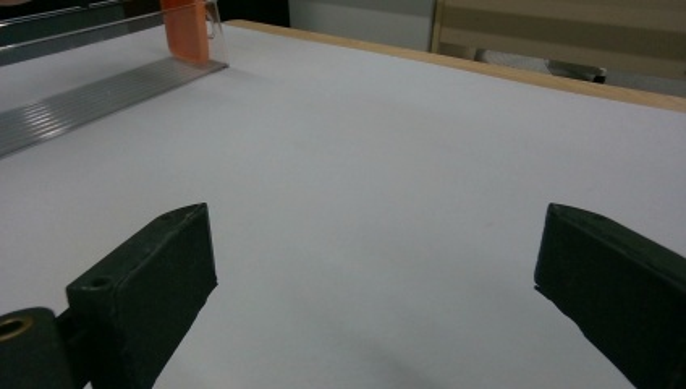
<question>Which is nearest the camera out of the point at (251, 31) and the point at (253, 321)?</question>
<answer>The point at (253, 321)</answer>
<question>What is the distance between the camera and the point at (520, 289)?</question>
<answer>Approximately 17.3cm</answer>
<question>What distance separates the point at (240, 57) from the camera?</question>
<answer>Approximately 44.3cm</answer>
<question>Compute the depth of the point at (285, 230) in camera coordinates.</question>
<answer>Approximately 20.8cm</answer>
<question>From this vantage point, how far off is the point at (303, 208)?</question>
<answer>Approximately 22.3cm</answer>
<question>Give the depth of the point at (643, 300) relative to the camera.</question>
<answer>Approximately 6.6cm</answer>
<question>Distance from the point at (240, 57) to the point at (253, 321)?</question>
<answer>Approximately 37.4cm</answer>
